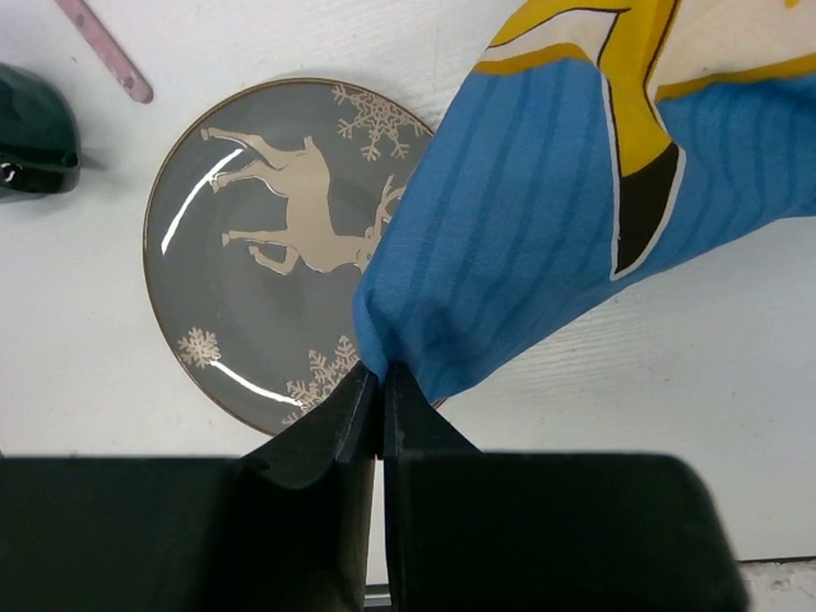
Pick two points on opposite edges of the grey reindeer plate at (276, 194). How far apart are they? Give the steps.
Real size ~ 20.2 cm
Edge pixels: (213, 399), (318, 80)
Size in pixels = sqrt((318 - 213)**2 + (399 - 80)**2) = 336 px
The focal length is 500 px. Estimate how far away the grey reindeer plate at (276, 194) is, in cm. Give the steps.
Distance = focal length * real size / size in pixels = 500 * 20.2 / 336 = 30.1 cm
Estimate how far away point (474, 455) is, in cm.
3.4
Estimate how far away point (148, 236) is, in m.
0.300
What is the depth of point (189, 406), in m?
0.351
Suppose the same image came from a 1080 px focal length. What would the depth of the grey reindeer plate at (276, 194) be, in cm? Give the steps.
Distance = focal length * real size / size in pixels = 1080 * 20.2 / 336 = 64.9 cm
